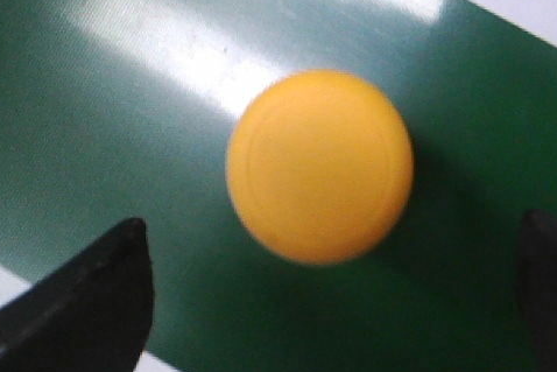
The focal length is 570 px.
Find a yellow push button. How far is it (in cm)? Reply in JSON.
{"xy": [321, 156], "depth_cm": 11.6}
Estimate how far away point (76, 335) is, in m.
0.083
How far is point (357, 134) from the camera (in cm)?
11.7
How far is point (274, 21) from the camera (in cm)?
19.4
